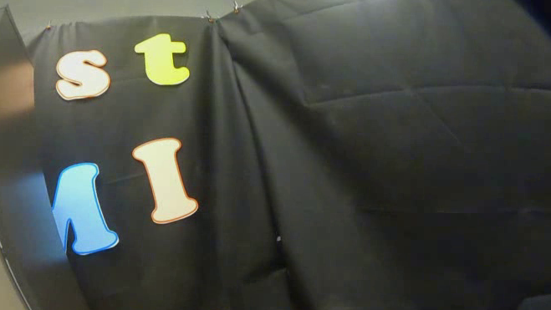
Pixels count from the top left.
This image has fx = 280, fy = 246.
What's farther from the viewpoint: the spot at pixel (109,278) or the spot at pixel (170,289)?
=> The spot at pixel (170,289), by depth.
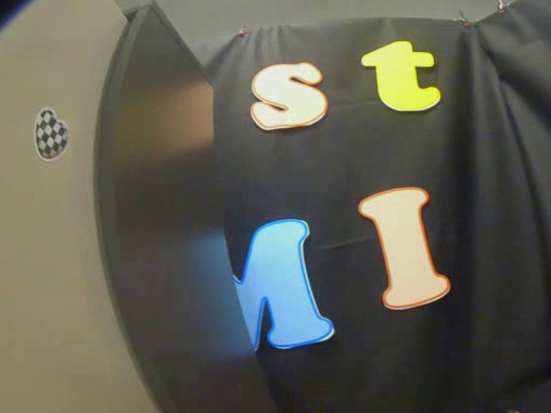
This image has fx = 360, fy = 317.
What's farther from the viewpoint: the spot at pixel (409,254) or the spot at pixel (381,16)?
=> The spot at pixel (381,16), by depth.
